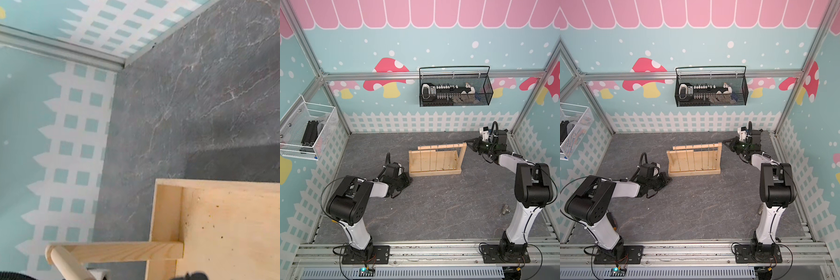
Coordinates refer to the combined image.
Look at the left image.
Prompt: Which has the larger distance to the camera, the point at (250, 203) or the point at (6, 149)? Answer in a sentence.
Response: The point at (6, 149) is further away.

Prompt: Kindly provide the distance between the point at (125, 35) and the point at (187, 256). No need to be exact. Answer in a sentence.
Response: They're about 46 cm apart.

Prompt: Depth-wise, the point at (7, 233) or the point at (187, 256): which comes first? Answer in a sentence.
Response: The point at (187, 256) is in front.

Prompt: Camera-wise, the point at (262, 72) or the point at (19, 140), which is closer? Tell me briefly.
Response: the point at (262, 72)

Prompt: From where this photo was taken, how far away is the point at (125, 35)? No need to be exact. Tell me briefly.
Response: Maybe 74 cm.

